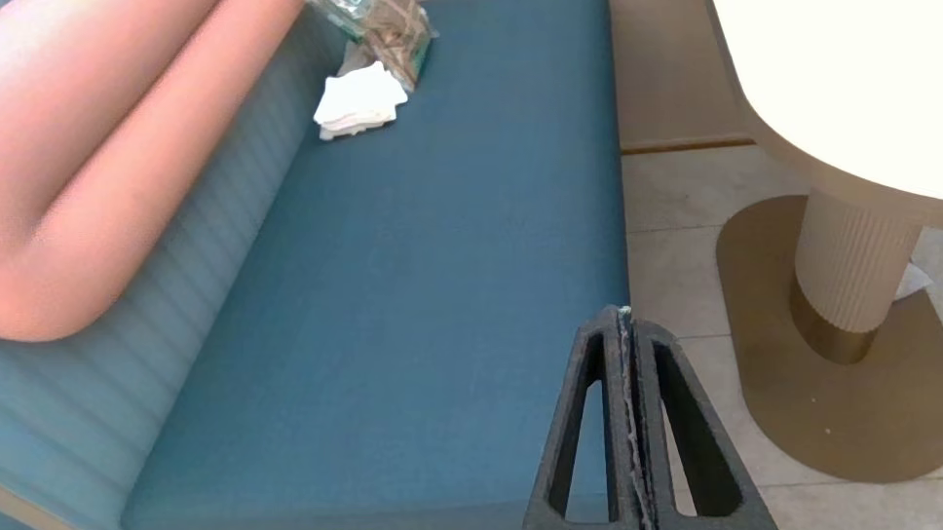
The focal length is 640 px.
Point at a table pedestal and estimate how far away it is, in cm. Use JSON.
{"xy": [857, 391], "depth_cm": 113.3}
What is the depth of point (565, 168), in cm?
89.5
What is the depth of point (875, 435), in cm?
107.6
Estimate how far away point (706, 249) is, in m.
1.415
